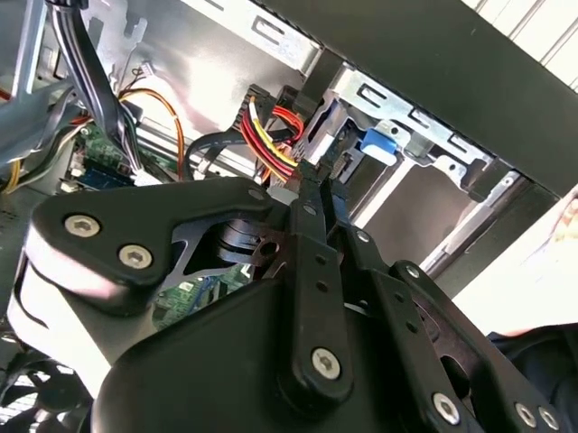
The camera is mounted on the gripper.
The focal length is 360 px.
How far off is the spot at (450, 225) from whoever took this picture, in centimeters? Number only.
21.2
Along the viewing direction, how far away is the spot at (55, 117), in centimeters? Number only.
21.9
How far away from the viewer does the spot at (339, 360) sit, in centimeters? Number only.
6.6
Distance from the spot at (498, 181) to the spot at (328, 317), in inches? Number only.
5.1
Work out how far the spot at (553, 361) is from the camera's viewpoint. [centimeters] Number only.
45.5
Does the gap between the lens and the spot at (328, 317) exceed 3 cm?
Yes
